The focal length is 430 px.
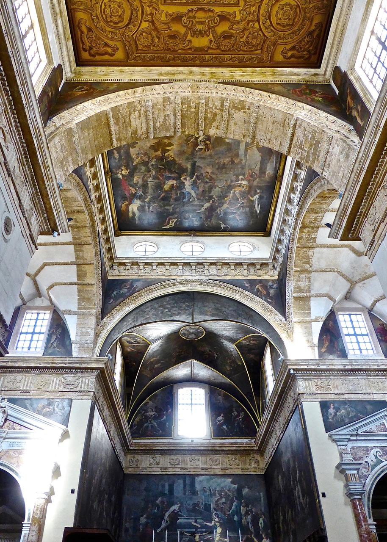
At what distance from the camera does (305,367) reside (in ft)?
40.6

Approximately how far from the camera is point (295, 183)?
12.7 m

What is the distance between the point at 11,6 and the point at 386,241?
655cm

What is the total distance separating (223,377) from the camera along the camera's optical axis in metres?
19.6

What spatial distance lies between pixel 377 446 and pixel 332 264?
553 centimetres

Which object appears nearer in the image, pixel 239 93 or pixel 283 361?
pixel 239 93

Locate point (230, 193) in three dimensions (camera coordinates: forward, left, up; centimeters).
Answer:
(1454, -126, 264)

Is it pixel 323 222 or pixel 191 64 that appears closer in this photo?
pixel 191 64

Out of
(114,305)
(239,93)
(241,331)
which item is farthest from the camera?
(241,331)

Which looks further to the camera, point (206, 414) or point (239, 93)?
point (206, 414)

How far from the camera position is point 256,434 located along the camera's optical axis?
59.6ft

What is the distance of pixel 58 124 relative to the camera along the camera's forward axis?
8.59m

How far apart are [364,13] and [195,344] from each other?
13.6m

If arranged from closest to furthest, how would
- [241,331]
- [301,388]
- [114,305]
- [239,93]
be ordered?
[239,93]
[301,388]
[114,305]
[241,331]

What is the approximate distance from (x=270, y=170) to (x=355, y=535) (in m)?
10.1

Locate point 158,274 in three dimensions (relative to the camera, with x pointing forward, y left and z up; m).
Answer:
(14.92, 1.20, -0.13)

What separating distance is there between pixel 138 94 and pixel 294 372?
8.47 meters

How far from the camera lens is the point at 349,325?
14.6 m

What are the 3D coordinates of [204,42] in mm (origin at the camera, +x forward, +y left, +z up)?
(9867, -249, 5260)

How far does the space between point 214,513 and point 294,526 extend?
191 inches

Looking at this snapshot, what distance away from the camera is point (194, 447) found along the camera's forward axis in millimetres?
18016

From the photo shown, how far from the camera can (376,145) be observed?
6.84 m

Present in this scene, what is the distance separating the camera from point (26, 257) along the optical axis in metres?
7.19
